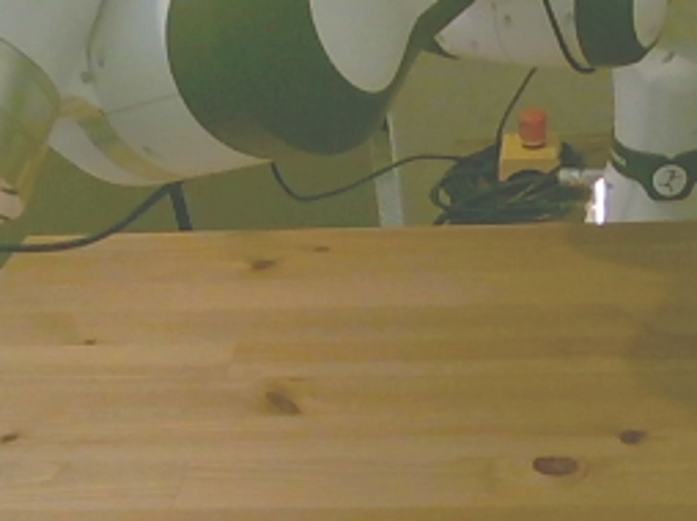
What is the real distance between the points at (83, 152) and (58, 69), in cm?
7.0
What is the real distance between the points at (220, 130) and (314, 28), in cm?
5.9
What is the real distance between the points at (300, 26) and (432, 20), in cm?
10.2
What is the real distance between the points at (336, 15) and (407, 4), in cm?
6.4
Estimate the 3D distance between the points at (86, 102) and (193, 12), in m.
0.071
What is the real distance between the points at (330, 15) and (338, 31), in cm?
0.7
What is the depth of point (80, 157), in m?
0.478
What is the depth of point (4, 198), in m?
0.402
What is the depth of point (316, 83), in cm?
40.6
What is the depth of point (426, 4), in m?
0.486
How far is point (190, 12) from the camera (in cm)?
40.6
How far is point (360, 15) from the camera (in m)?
0.417
